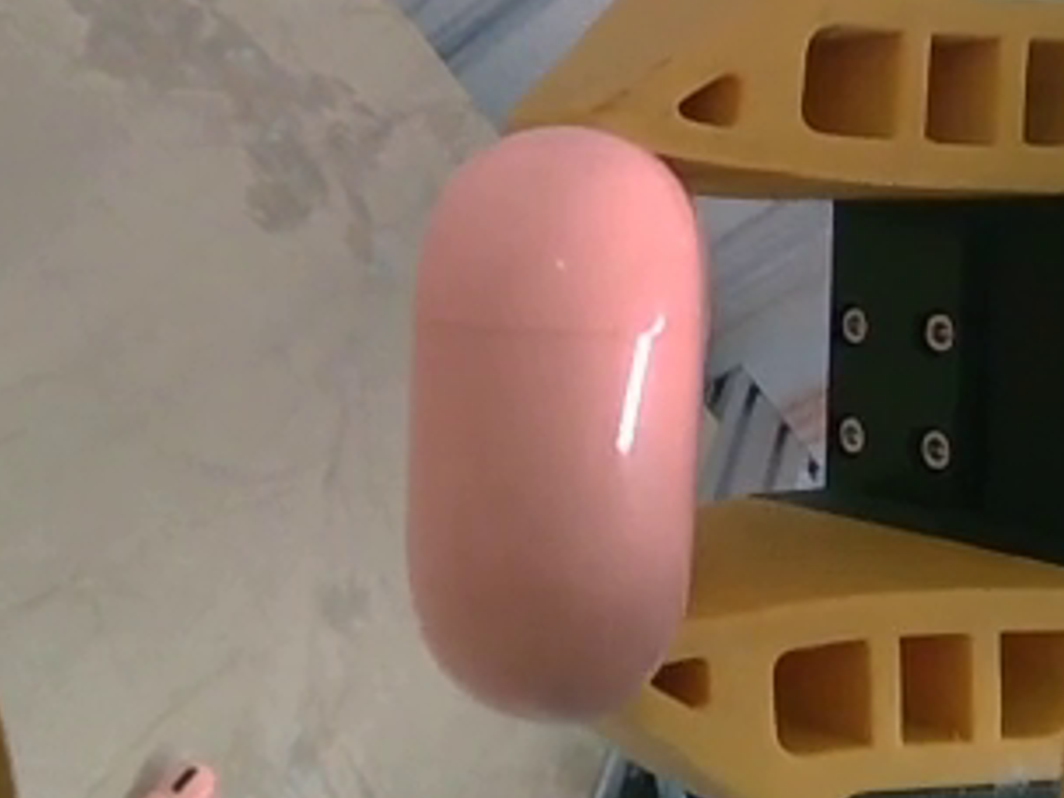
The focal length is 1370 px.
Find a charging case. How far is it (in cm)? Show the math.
Location: (558, 414)
Endpoints: (547, 719), (565, 128)
Span in pixels = √((565 − 547)² + (719 − 128)²) = 591 px
Physical span ≈ 4.2 cm
Distance from the camera = focal length × physical span / span in pixels = 1370 × 4.2 / 591 = 9.7 cm
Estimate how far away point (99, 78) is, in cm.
49.4
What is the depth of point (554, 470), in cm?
9.0
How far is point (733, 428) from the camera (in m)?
0.76
